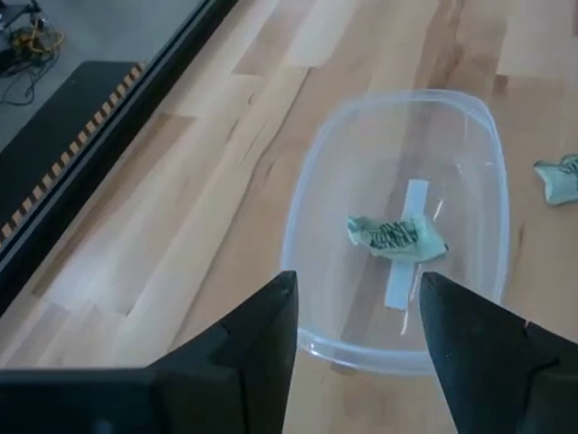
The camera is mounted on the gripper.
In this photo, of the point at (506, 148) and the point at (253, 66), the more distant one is the point at (253, 66).
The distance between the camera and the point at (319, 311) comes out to 0.209 m.
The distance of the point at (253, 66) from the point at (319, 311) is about 0.235 m.
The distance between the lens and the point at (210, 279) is 0.243 m.
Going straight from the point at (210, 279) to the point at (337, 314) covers 0.084 m.
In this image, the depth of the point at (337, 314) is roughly 0.205 m.
